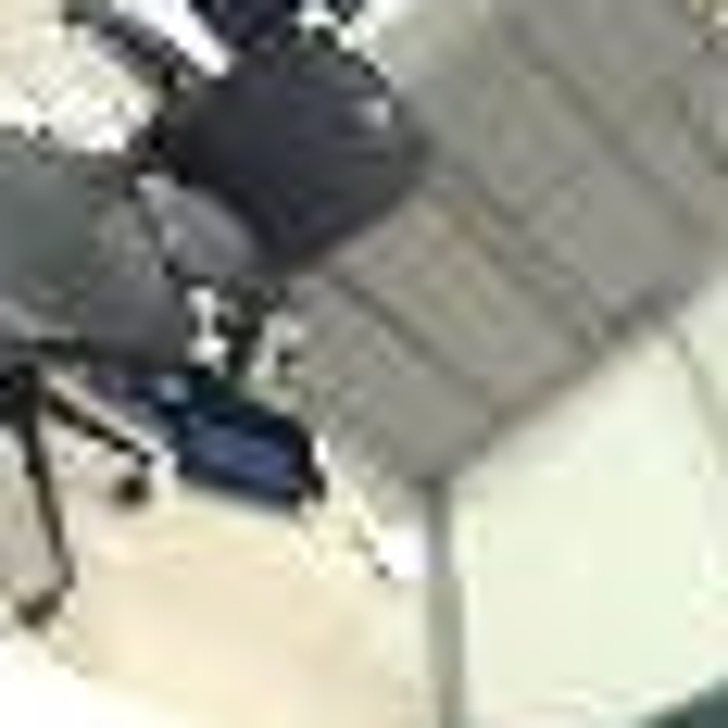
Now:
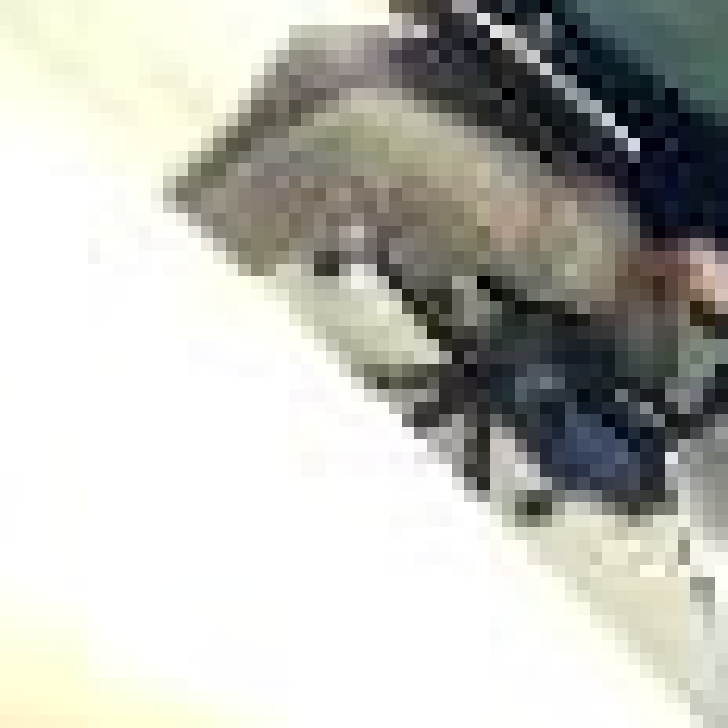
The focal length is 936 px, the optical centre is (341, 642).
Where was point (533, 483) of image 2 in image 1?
[185, 505]
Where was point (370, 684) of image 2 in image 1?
out of view
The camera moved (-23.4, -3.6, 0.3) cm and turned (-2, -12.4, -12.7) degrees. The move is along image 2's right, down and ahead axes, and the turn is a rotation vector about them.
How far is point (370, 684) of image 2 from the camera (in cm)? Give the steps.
Match in image 1: out of view, so can't triangulate
Estimated depth ≈ 43.8 cm
